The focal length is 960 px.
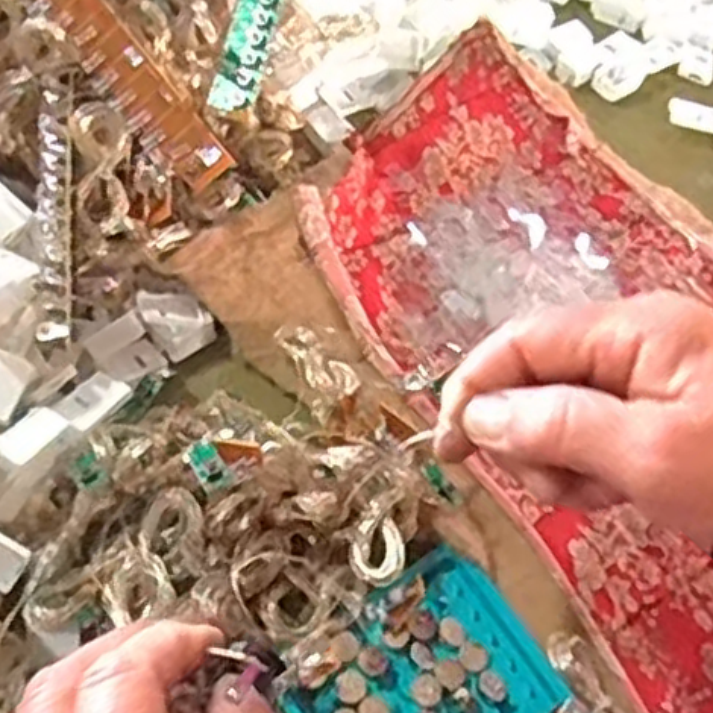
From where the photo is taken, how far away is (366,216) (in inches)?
18.05

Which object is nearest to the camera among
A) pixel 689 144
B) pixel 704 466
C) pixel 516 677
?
pixel 704 466

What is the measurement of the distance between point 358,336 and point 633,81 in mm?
239

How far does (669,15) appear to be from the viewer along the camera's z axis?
55.1 cm

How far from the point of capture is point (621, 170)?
1.625ft

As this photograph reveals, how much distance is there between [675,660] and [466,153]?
257 mm

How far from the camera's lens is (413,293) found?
0.45 m

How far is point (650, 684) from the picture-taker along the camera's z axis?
0.37 m

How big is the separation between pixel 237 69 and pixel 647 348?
9.15 inches

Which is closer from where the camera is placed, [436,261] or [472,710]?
[472,710]

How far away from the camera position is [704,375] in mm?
281

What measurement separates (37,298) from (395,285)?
0.539 ft

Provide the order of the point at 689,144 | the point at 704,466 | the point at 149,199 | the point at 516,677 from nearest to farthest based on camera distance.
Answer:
the point at 704,466, the point at 516,677, the point at 149,199, the point at 689,144

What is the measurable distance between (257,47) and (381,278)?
0.12 meters

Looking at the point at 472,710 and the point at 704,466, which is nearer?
the point at 704,466

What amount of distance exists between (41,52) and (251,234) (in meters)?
0.12

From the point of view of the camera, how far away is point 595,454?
27.8 cm

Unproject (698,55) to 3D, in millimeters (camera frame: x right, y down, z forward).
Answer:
(196, -173, 551)

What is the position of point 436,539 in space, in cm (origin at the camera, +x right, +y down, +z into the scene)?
(3.2, 7.3, 38.7)

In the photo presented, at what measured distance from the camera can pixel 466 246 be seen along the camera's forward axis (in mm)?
462

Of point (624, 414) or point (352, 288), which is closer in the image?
point (624, 414)

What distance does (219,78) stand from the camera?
0.43 metres

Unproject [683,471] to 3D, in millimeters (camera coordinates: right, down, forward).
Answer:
(90, 31, 268)
